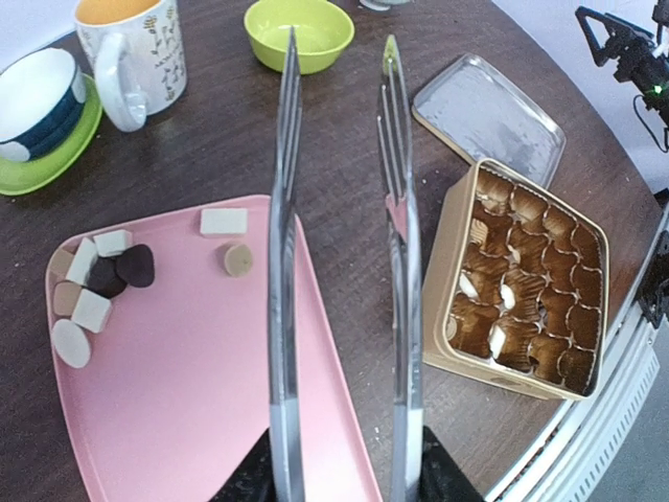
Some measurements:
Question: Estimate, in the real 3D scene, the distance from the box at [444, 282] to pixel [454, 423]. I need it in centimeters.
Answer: about 12.5 cm

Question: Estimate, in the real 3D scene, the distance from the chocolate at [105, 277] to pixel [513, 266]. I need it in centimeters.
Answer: about 33.7 cm

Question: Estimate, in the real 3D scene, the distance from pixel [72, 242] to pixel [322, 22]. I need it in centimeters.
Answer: about 33.9 cm

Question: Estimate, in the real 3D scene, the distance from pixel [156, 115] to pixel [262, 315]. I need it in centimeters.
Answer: about 22.2 cm

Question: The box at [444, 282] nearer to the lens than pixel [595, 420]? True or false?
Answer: true

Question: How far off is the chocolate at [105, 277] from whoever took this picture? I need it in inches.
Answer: about 8.8 in

